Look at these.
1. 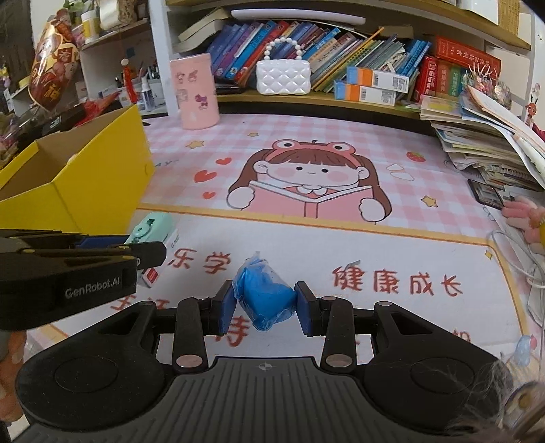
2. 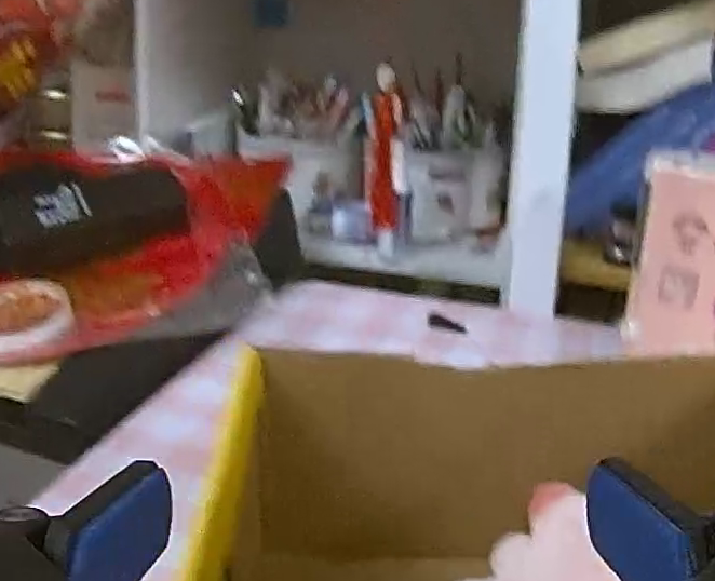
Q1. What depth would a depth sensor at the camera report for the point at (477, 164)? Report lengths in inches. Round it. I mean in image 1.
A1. That's 12 inches.

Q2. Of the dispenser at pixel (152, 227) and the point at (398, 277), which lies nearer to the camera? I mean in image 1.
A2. The closer one is the dispenser at pixel (152, 227).

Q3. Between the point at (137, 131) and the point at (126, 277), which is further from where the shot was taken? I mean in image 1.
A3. The more distant is the point at (137, 131).

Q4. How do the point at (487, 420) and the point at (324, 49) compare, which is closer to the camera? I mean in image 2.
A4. The point at (487, 420), it seems.

